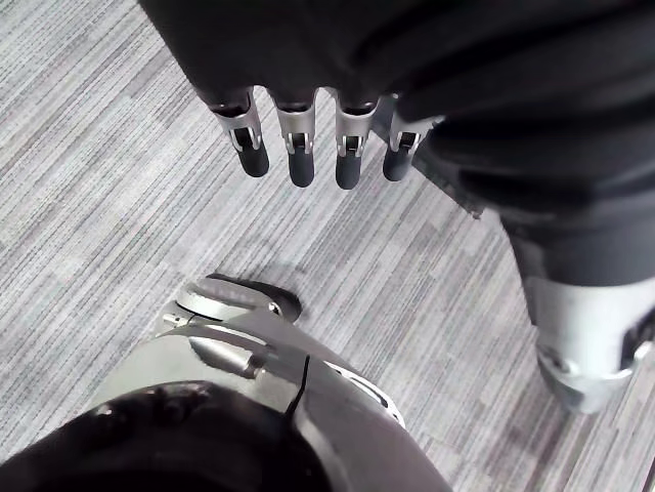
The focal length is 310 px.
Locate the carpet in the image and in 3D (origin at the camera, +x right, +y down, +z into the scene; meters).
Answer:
[103,206], at (-0.391, -0.081, 0.524)

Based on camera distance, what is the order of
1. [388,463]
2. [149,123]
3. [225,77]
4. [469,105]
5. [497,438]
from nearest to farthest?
[469,105] → [225,77] → [388,463] → [149,123] → [497,438]

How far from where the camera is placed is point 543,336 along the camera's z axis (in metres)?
0.100

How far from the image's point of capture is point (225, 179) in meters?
0.574

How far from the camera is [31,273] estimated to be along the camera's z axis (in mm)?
492

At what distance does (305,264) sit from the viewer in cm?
59.7

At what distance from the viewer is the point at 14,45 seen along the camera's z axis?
502 millimetres

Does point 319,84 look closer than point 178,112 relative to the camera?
Yes

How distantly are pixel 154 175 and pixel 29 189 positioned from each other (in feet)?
0.608

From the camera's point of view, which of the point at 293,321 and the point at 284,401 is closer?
the point at 284,401

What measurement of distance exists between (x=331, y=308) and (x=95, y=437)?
1.647 ft

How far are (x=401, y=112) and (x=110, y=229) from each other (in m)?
0.599

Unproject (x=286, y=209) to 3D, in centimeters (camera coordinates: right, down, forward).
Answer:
(-9.7, -8.6, 59.6)

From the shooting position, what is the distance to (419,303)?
646 mm

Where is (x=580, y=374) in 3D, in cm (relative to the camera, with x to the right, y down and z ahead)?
(8.0, 3.9, 10.3)

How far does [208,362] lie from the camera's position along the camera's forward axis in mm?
167

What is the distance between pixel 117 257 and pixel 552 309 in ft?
2.008

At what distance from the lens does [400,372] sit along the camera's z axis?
2.053 ft
